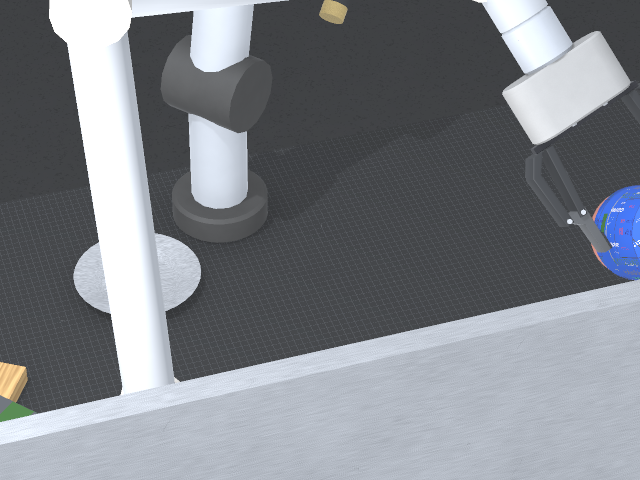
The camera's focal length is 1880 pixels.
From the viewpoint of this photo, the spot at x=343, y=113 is 3.39 m away.
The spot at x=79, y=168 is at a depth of 3.26 m.
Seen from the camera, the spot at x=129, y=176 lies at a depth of 1.57 m.
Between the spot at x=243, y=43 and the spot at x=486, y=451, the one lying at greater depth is the spot at x=243, y=43.
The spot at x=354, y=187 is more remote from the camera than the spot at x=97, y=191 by 0.67 m.
